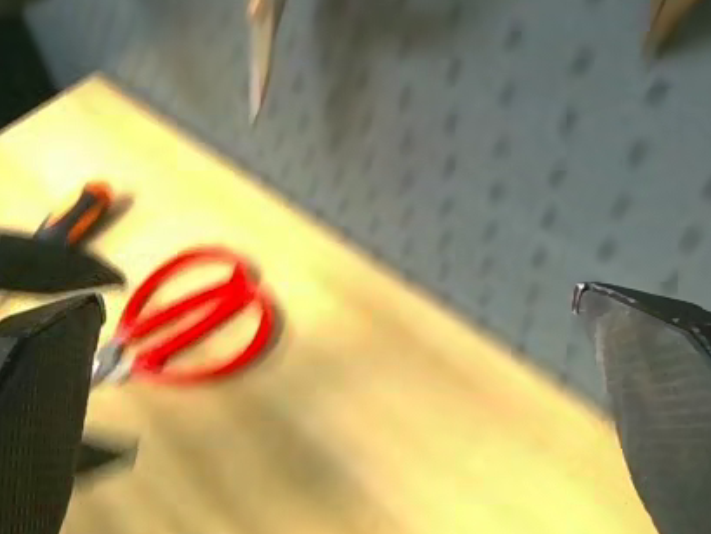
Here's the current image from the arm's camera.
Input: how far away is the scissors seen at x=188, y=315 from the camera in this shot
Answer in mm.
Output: 389 millimetres
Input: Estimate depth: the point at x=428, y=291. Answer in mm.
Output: 381 millimetres
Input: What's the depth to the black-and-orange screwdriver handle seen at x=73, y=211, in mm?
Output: 429 millimetres
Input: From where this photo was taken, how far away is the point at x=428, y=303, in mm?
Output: 382 millimetres
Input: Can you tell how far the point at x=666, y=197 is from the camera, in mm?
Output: 233 millimetres
